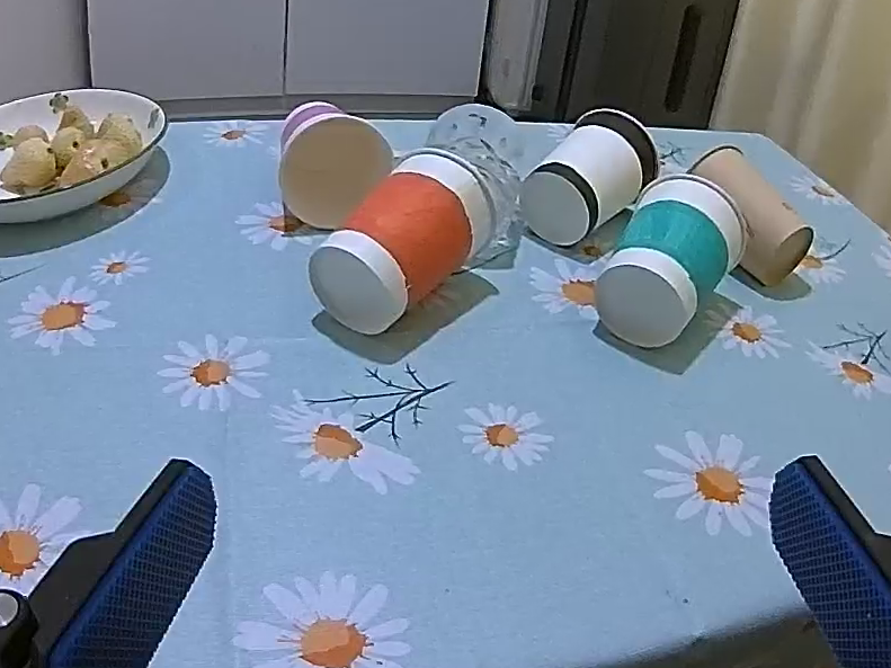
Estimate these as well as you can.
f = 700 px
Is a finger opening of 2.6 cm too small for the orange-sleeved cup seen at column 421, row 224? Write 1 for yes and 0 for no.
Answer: 1
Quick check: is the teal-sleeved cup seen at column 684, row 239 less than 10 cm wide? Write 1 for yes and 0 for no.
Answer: 1
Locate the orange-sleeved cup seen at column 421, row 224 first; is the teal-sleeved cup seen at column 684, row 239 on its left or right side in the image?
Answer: Right
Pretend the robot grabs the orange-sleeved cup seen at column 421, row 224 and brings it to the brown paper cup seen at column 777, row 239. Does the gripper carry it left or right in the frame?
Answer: Right
